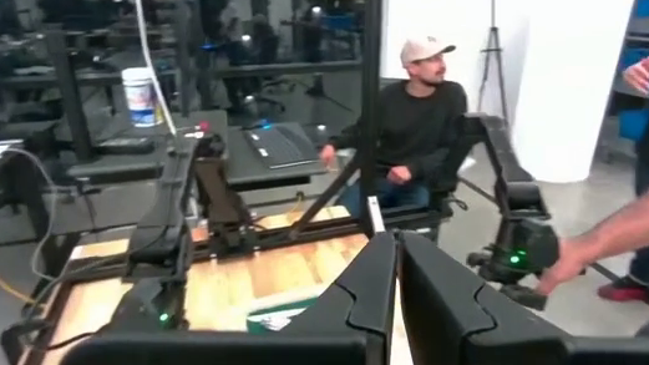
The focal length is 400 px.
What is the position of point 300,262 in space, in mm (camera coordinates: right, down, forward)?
(-58, 200, 1024)

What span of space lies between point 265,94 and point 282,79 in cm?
20.7

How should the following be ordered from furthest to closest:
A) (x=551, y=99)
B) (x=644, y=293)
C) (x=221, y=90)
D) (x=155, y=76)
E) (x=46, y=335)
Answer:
(x=221, y=90) > (x=551, y=99) > (x=644, y=293) > (x=155, y=76) > (x=46, y=335)

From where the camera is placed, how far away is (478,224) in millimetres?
2989

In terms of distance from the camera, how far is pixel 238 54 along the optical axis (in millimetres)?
3674

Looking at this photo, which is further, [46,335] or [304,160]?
[304,160]

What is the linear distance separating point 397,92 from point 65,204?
7.088 ft

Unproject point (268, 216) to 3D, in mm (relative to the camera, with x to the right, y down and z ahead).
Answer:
(-170, 103, 1253)

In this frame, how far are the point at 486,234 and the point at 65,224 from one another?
280.5 centimetres

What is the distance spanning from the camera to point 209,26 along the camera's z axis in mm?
3564

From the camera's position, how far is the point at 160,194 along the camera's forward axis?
62.2 cm

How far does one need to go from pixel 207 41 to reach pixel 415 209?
9.935ft

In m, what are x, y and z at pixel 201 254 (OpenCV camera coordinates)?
(-0.310, 0.182, 1.044)

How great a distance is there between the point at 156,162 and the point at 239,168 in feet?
0.874

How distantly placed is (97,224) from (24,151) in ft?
3.090

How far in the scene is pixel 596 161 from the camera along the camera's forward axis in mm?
3971

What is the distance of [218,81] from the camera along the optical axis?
3.719m

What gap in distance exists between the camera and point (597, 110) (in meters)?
3.279

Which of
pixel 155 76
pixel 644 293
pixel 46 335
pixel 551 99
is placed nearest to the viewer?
pixel 46 335

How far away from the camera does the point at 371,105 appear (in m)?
1.027

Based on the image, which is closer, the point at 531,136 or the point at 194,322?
the point at 194,322

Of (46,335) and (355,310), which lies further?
(46,335)

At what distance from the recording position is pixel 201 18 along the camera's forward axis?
3521 mm
